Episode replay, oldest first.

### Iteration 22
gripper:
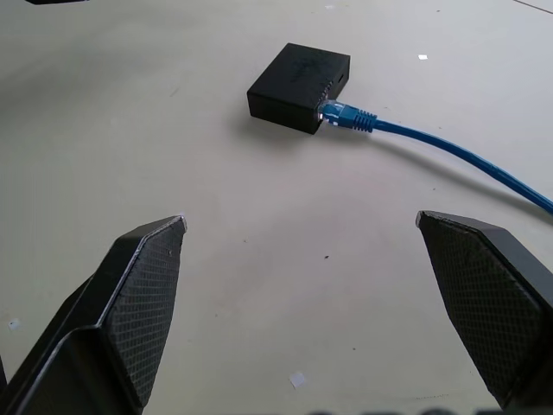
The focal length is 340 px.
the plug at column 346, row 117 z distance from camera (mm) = 202

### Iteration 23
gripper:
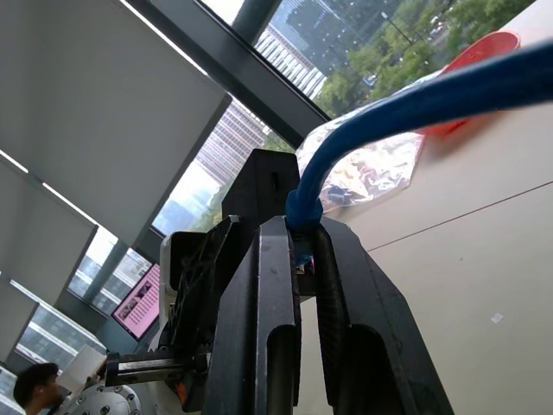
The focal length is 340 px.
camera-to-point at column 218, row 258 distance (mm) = 145
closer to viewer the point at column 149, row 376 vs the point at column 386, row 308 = point at column 386, row 308
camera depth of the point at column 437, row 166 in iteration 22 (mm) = 186
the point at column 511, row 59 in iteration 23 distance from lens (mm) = 39

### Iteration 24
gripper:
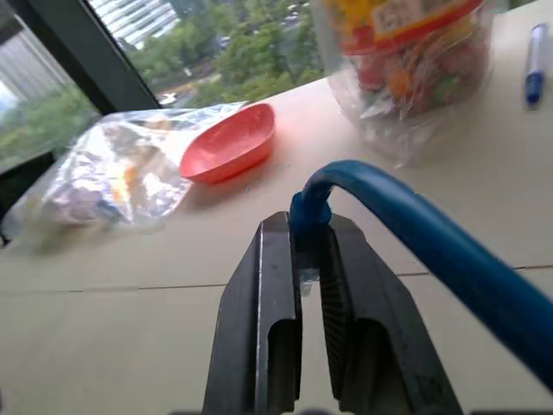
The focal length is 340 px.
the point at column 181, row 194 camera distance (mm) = 505
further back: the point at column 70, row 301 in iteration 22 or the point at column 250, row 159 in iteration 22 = point at column 250, row 159 in iteration 22

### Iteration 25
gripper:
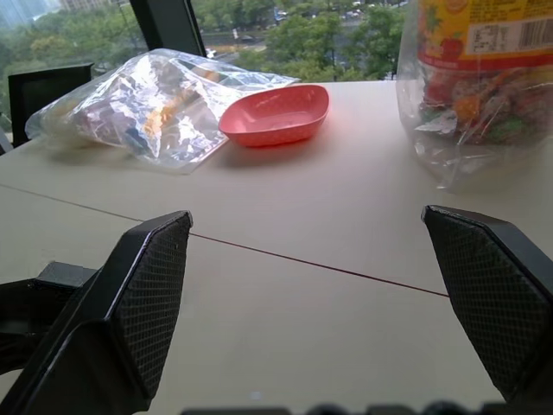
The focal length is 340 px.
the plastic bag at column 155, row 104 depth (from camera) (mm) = 545
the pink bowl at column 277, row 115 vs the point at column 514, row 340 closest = point at column 514, row 340
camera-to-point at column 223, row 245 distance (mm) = 315
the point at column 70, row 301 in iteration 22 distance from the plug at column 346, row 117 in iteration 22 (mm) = 176
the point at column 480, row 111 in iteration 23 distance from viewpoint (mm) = 43
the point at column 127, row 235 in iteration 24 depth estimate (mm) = 492
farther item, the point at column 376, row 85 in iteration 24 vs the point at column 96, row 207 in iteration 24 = point at column 96, row 207 in iteration 24
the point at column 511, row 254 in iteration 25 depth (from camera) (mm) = 67
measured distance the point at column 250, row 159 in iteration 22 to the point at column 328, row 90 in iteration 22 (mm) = 65
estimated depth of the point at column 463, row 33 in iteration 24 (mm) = 278
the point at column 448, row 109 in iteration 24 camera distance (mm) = 315
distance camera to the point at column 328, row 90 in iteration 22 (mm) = 210
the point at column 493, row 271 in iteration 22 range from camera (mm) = 68
